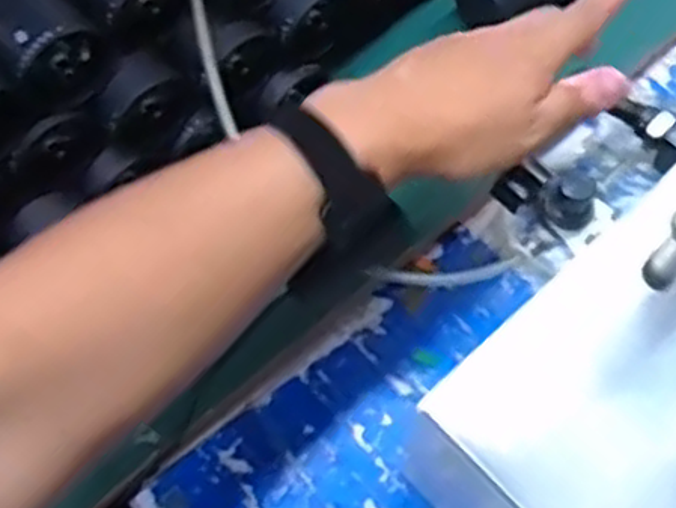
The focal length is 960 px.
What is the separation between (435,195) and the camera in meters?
0.637

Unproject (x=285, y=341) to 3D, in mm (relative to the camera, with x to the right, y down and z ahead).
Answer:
(-31, 53, 592)

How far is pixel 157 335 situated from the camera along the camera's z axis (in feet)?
1.283

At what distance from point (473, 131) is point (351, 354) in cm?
20.6

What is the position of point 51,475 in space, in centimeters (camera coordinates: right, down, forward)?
(-11.0, 8.6, 38.2)

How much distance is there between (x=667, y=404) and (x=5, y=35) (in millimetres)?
388

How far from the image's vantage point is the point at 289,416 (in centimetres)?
60.1

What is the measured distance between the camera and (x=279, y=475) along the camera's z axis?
0.585m

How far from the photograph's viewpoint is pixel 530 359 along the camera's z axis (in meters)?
0.455

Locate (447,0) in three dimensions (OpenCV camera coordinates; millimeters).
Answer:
(83, -191, 714)

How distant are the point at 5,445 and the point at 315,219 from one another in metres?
0.159

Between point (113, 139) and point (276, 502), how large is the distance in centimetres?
23.6

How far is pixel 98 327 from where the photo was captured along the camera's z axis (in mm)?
377

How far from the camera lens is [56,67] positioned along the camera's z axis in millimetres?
530

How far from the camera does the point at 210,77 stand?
1.879ft

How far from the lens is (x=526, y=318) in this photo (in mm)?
462

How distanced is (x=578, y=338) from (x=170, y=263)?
0.198 metres

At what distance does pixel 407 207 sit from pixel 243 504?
0.212 meters
